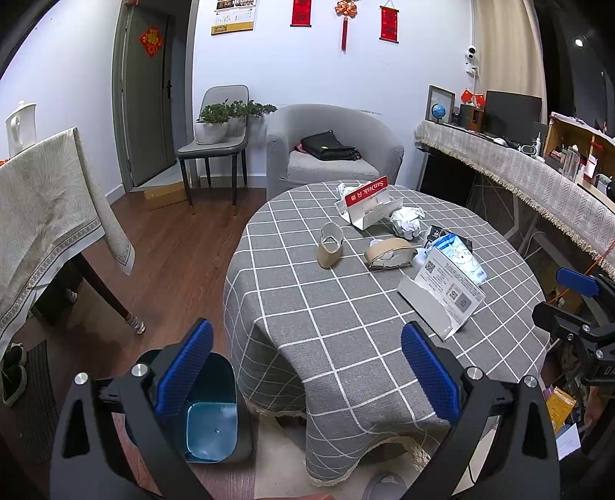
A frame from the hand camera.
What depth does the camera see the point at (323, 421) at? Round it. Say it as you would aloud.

fifteen centimetres

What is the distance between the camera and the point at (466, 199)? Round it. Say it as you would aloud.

one hundred forty-nine centimetres

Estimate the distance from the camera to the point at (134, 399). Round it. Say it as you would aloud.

five centimetres

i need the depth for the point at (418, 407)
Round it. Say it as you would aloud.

thirteen centimetres

